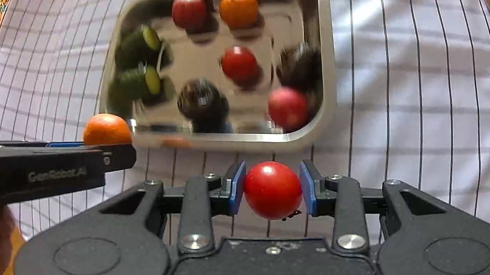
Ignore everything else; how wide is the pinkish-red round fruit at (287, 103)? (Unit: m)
0.035 m
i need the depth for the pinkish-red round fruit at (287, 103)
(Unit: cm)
22.5 cm
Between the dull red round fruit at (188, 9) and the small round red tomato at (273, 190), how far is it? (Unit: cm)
22.9 cm
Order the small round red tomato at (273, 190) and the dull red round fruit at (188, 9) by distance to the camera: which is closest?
the small round red tomato
